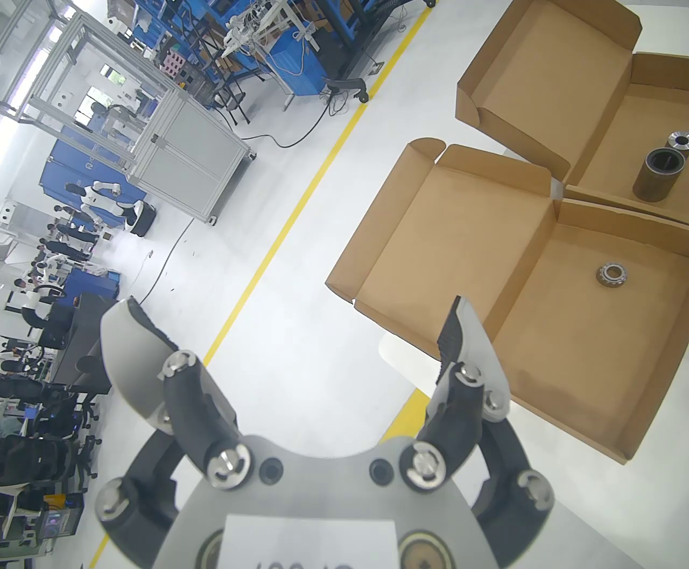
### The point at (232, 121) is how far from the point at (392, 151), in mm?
Roughly 2603 millimeters.

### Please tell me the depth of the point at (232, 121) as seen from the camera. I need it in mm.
About 3149 millimeters.

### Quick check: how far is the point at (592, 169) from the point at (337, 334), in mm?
I get 1070 millimeters.

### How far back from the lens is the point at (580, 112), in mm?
Estimated at 377 millimeters.

